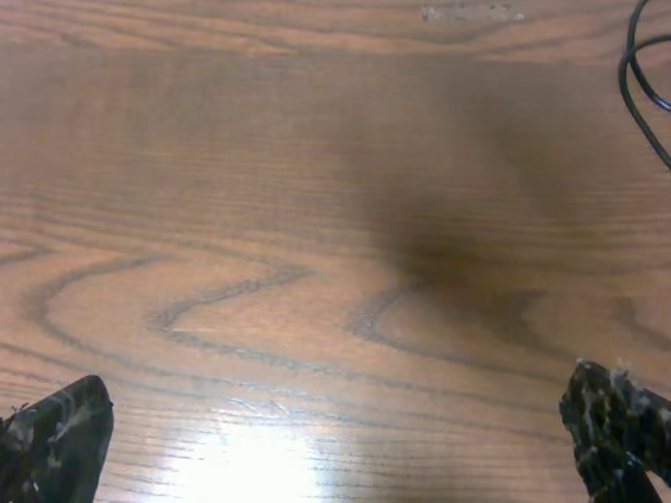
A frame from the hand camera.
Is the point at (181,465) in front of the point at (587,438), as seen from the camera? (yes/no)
No
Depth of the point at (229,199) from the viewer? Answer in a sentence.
The camera is 336 millimeters from the point at (229,199).
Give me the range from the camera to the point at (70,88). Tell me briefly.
About 369 millimeters from the camera.
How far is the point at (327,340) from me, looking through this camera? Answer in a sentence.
The point at (327,340) sits about 305 millimeters away.
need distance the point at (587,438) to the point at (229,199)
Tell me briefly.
Close to 288 millimeters.
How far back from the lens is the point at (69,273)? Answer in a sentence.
The point at (69,273) sits about 327 millimeters away.
